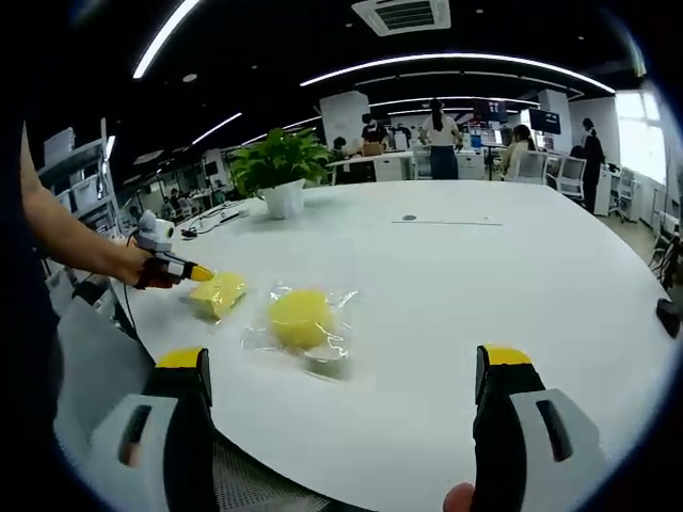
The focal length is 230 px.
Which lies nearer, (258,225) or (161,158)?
(258,225)

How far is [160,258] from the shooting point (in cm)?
32.5

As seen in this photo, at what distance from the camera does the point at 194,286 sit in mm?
449

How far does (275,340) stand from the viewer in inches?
10.53

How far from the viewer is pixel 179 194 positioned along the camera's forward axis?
16.576 feet

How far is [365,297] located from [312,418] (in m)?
0.19

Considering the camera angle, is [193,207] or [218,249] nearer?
[218,249]

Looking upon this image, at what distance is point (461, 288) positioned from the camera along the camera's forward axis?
0.964 ft

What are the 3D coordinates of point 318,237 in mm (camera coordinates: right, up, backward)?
(-64, 38, -584)

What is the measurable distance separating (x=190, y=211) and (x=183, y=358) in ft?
20.31

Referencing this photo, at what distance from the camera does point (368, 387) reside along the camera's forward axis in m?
0.19

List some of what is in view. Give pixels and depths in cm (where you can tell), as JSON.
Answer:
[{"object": "round yellow block", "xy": [300, 318], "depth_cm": 24.7}, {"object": "plant", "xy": [280, 165]}, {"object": "table", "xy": [480, 277], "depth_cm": 30.3}]

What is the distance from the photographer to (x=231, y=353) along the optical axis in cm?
25.2

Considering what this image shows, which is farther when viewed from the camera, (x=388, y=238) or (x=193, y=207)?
(x=193, y=207)

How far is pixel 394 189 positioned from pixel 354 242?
0.59 meters

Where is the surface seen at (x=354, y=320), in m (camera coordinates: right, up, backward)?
(0.015, -0.089, -0.284)

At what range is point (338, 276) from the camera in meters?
0.39

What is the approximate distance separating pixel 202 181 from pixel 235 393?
6824mm
